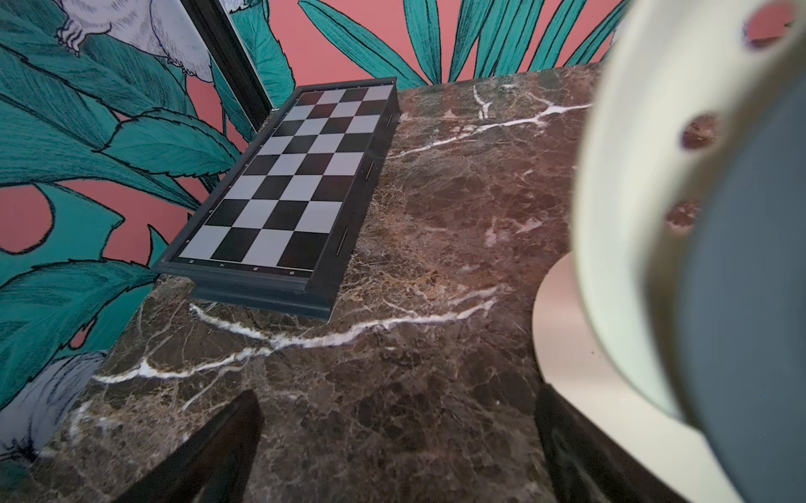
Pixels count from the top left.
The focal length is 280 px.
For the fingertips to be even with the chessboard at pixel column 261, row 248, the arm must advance 10.7 cm.
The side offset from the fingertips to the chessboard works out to 9.0 cm left.
